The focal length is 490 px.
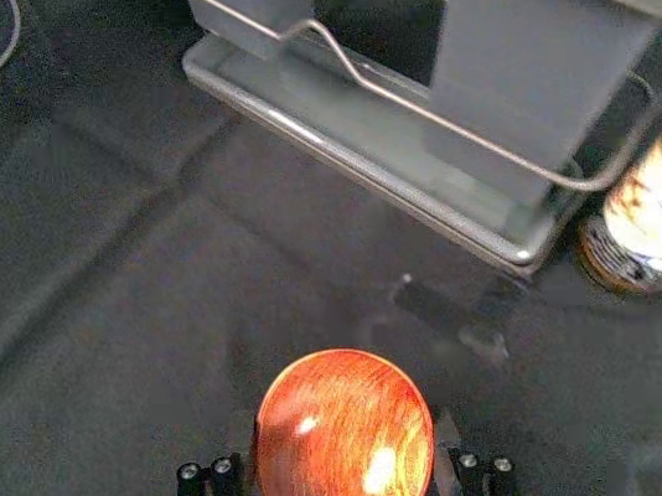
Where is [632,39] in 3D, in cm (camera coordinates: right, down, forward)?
(8.2, -5.7, 13.5)

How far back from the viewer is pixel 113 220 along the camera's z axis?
28.1 cm

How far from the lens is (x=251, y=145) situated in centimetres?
29.0

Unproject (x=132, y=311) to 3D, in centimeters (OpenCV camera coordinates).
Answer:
(-10.9, 3.5, 26.3)

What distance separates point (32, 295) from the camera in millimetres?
271

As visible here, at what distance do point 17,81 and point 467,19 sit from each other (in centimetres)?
30.6

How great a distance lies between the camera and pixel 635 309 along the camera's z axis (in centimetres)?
24.4

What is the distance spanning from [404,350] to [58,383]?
18.3cm

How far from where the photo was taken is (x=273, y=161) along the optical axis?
0.933 ft

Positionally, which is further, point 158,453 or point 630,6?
point 158,453

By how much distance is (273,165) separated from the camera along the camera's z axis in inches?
11.16

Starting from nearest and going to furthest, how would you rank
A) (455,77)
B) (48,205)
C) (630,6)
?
1. (630,6)
2. (455,77)
3. (48,205)

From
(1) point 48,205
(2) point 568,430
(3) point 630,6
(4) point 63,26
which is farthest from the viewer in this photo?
(4) point 63,26

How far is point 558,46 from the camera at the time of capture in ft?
0.496

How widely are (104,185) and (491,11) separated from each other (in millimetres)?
233

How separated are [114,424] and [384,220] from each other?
17.6cm

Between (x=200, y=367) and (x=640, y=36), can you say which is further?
(x=200, y=367)

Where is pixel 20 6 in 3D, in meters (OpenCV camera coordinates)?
(-0.229, -0.178, 0.346)

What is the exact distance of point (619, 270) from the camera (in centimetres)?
22.7

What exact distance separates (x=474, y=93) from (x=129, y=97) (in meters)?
0.226

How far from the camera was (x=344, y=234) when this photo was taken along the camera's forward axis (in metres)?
0.265

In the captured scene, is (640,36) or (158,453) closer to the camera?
(640,36)

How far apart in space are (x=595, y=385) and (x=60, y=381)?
27.0 cm
